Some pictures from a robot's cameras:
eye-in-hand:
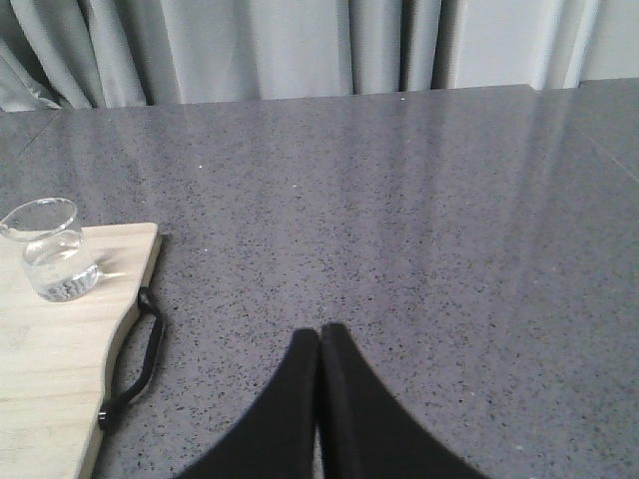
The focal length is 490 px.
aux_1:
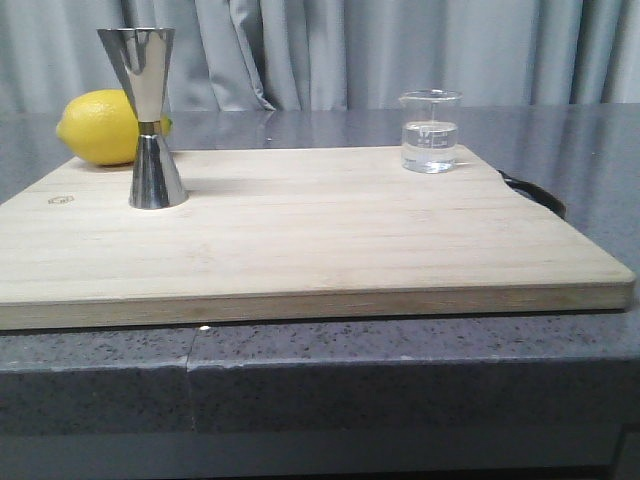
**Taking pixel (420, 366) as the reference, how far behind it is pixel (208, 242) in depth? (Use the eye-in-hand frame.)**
116 millimetres.

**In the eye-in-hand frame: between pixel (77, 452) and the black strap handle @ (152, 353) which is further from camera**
The black strap handle @ (152, 353).

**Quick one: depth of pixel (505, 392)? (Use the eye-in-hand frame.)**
306 millimetres.

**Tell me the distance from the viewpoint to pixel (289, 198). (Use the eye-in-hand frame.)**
499 millimetres.

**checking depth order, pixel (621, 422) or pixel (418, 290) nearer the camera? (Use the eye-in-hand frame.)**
Pixel (621, 422).

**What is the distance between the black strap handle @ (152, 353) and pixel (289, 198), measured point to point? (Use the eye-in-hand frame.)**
222 millimetres.

